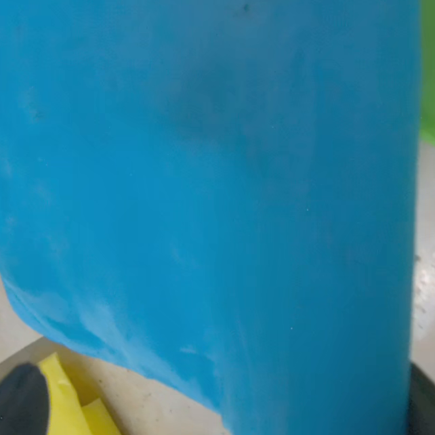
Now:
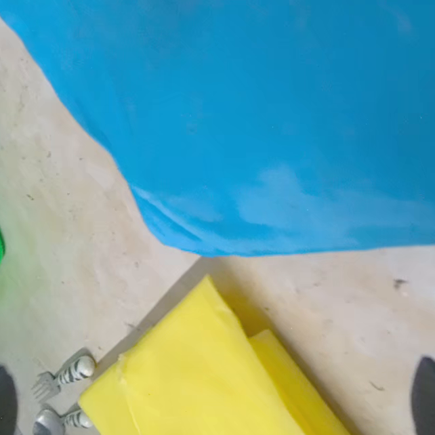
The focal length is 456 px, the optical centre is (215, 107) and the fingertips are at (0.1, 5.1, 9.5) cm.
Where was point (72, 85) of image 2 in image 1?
out of view
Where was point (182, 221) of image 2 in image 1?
[37, 315]
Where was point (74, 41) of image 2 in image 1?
out of view
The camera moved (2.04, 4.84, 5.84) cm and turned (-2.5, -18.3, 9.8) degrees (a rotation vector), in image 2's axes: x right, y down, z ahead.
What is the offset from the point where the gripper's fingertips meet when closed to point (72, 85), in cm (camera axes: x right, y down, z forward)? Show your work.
In image 1: out of view, so can't triangulate
Depth by eye ≈ 20.0 cm
Right of the camera = (x - centre x) * depth / focal length = (72 - 215) * 20.0 / 456 = -6.3 cm
Down from the camera = (y - centre y) * depth / focal length = (85 - 107) * 20.0 / 456 = -1.0 cm
From the fingertips = (right, down, depth) - fingertips = (-6.3, -1.0, 20.0) - (0.1, 5.1, 9.5) = (-6.4, -6.1, 10.5) cm
Between the fingers? no
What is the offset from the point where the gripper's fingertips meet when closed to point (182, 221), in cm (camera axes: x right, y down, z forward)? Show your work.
In image 1: (37, 315)
Lens distortion: small, but non-square pixels can throw off triangulation
Depth by eye ≈ 19.3 cm
Right of the camera ≈ -1.4 cm
Down from the camera ≈ 4.5 cm
From the fingertips = (right, down, depth) - fingertips = (-1.4, 4.5, 19.3) - (0.1, 5.1, 9.5) = (-1.5, -0.6, 9.8) cm
Between the fingers? no
